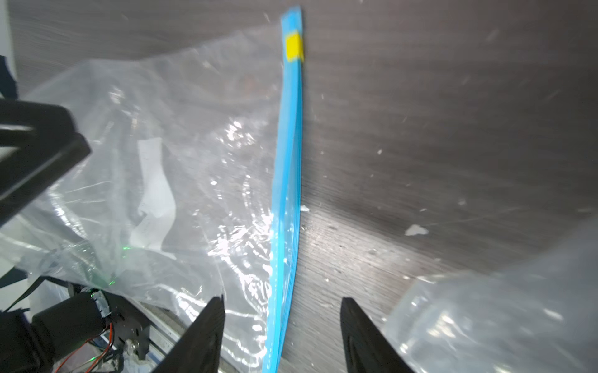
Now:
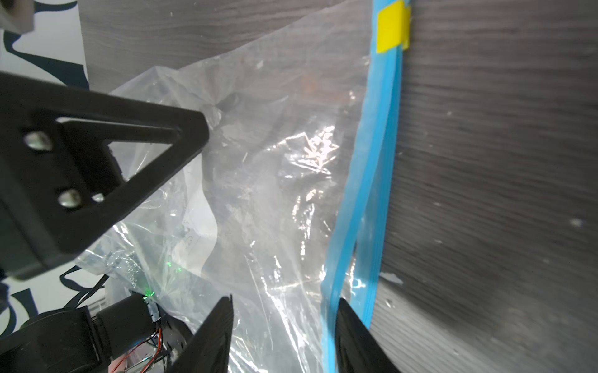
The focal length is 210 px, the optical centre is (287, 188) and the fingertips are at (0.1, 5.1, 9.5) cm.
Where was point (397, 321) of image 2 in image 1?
[310, 238]
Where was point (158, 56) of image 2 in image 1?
[108, 51]
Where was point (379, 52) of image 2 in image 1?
[288, 61]
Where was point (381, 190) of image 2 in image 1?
[296, 149]
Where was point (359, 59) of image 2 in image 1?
[277, 63]
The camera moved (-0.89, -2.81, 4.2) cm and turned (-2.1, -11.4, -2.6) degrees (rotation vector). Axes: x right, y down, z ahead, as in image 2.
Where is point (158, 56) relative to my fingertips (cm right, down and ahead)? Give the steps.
Match in image 1: (108, 51)
Lens distortion: small, but non-square pixels can throw off triangulation
Depth by eye ≈ 19.7 cm
Right of the camera ≈ -12.1 cm
Down from the camera ≈ -11.6 cm
Offset = (right, down, depth) - fingertips = (-12.1, -11.6, 19.7) - (0.1, 5.1, 9.5) = (-12.2, -16.7, 10.2) cm
Is that point where the fingertips would close? no
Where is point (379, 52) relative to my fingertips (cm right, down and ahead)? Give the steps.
Match in image 1: (288, 61)
Lens distortion: small
With the camera's turn undone = (288, 61) rotated by (2.1, 11.4, 2.6) degrees = (337, 48)
Shift in x = 337 - 379 = -42 px
Pixels from centre = 337 - 287 = 50 px
Depth = (focal length * move right - pixels from centre * move ahead) / shift = (210 * (-0.89) - 50 * 4.2) / (-42) = (-186.9 - 210) / (-42) = -396.9 / (-42) = 9.4 cm
Right of the camera ≈ 4.2 cm
Down from the camera ≈ -5.8 cm
Offset = (right, down, depth) - fingertips = (4.2, -5.8, 9.4) - (0.1, 5.1, 9.5) = (4.1, -10.9, -0.1) cm
Is that point where the fingertips would close? no
